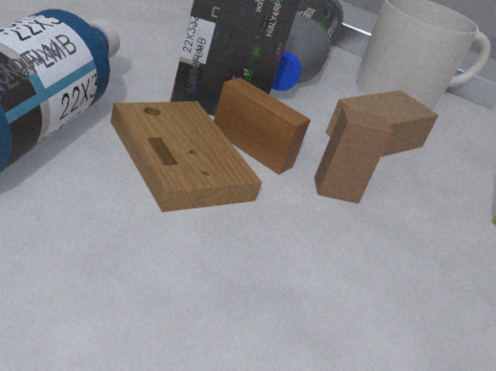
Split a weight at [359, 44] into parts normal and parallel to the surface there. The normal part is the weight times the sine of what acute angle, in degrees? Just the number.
0

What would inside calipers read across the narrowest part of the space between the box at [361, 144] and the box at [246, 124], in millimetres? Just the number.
16

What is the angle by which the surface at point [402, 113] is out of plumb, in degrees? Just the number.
90

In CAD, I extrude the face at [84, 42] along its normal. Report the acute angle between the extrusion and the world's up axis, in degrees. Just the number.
40

